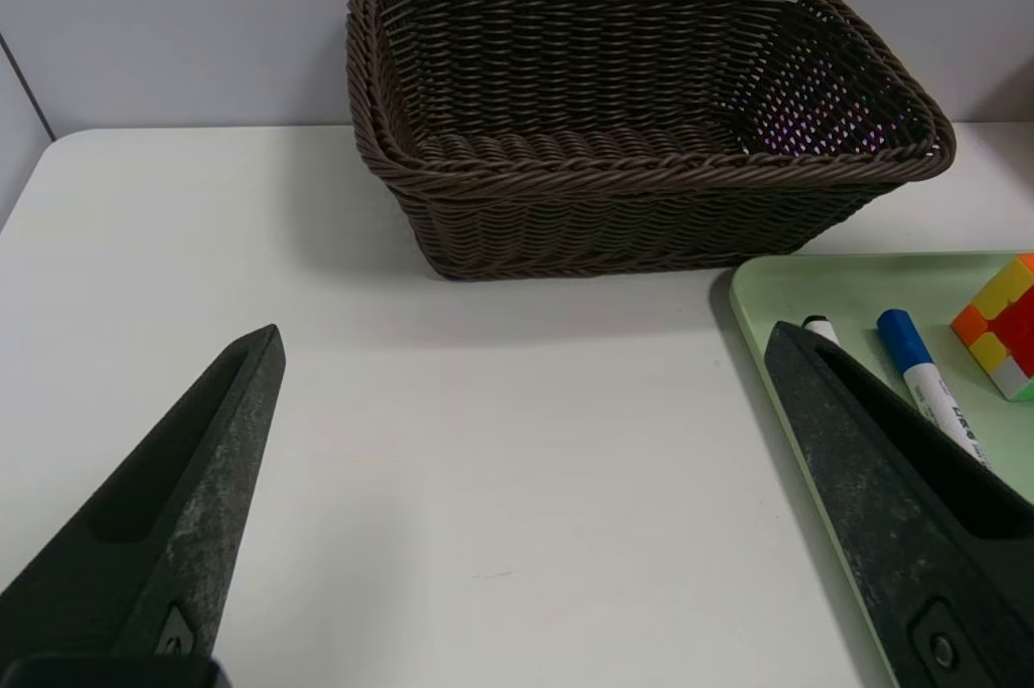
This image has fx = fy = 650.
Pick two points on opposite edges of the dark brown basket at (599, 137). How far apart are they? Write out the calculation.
Physical size ≈ 28.7 cm
Edges: (356, 139), (953, 139)
Size in pixels = 953 - 356 = 597 px
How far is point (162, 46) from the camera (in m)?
0.42
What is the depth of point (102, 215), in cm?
40.3
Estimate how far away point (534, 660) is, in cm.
25.6
